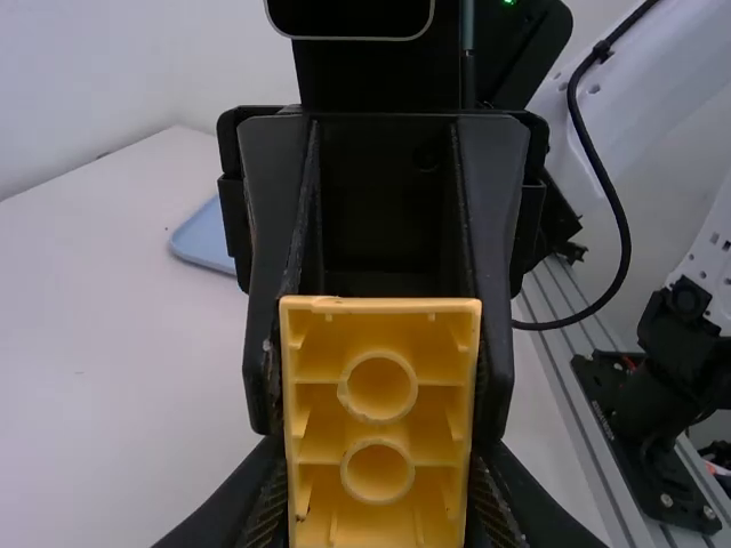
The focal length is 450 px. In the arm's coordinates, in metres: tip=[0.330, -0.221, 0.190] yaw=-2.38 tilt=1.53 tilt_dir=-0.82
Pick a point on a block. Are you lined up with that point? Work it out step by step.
Block: pixel (380, 424)
Where the gripper would land, going straight down: (377, 440)
Gap right in the image ≈ -0.005 m
Gap up in the image ≈ -0.012 m (measured parallel to the ground, though from here the point appears above the landing spot)
Image right, in the arm's axes = (cos(yaw), sin(yaw)) = (cos(-2.38), sin(-2.38)) = (-0.724, -0.690)
Image up, in the arm's axes = (-sin(yaw), cos(yaw)) = (0.690, -0.724)
Move = gap right · image right + gap up · image up = -0.005 · (-0.724, -0.690) + (-0.012) · (0.690, -0.724) = (-0.005, 0.012) m
Goal = tip + move = (0.330, -0.221) + (-0.005, 0.012) = (0.325, -0.209) m
Length of the move = √((-0.005)² + 0.012²) = 0.013 m
Lined up (within 0.02 m)? 0.013 < 0.02, so yes
